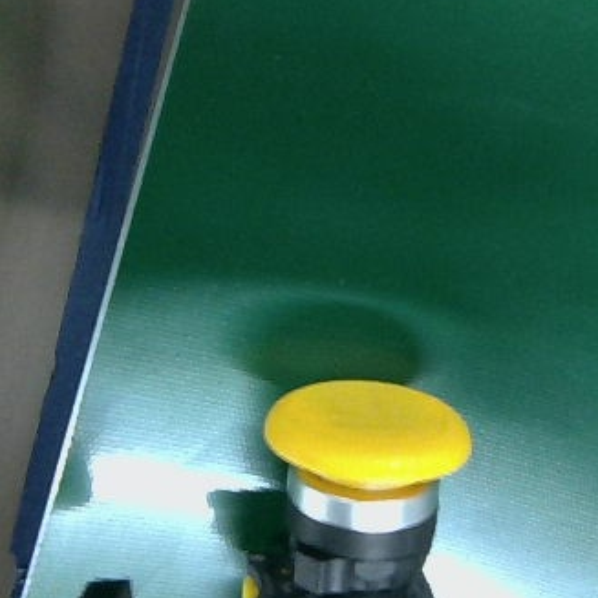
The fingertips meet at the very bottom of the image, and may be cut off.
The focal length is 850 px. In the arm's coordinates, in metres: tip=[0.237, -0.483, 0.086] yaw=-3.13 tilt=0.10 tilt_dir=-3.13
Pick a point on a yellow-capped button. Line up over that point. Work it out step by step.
Yellow-capped button: pixel (359, 434)
Spot straight below the gripper: (383, 586)
Offset right in the image: about -0.005 m
Offset up in the image: about 0.030 m
Image right, in the arm's axes = (cos(yaw), sin(yaw)) = (cos(-3.13), sin(-3.13)) = (-1.000, -0.012)
Image up, in the arm's axes = (-sin(yaw), cos(yaw)) = (0.012, -1.000)
Move = offset right * image right + offset up * image up = -0.005 * (-1.000, -0.012) + 0.030 * (0.012, -1.000) = (0.005, -0.030) m
Target = tip + move = (0.237, -0.483) + (0.005, -0.030) = (0.242, -0.513) m
Length of the move = sqrt(0.005^2 + (-0.030)^2) = 0.030 m
Lined up to begin with (within 0.02 m)? 0.030 >= 0.02, so no
